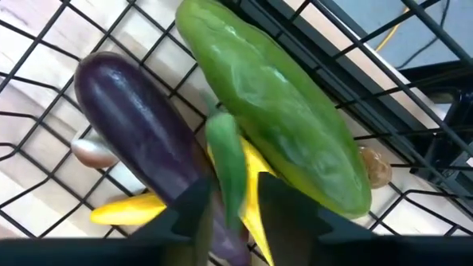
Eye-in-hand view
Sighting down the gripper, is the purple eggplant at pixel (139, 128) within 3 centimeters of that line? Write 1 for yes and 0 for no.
0
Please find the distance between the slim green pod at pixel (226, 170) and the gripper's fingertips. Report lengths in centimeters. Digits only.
3
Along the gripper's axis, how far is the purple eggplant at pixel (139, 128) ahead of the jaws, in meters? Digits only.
0.04
